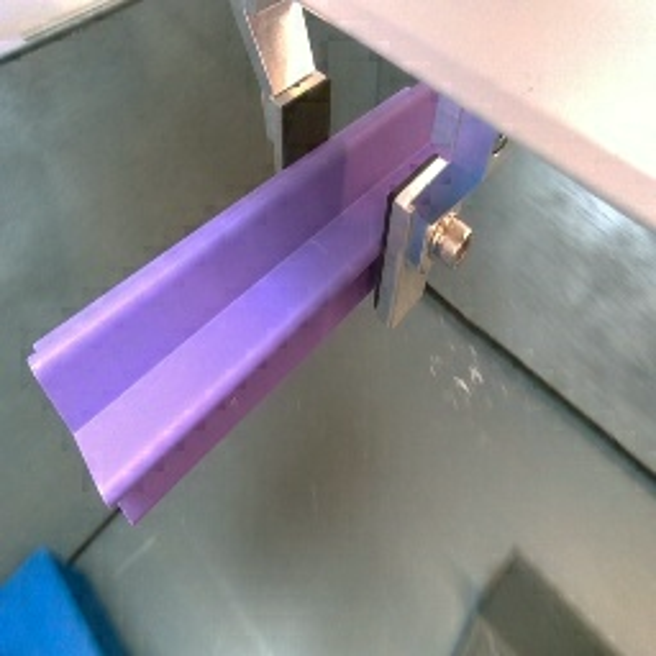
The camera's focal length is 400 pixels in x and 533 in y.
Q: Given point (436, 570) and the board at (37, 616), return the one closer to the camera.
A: It looks like the board at (37, 616) is nearer.
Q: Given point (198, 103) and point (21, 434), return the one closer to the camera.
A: It looks like point (21, 434) is nearer.
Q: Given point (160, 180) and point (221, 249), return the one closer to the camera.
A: It looks like point (221, 249) is nearer.
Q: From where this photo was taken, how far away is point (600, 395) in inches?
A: Close to 11.9 inches.
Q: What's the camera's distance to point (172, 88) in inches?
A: 11.1 inches or so.
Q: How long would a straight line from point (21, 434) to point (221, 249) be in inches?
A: Roughly 8.2 inches.
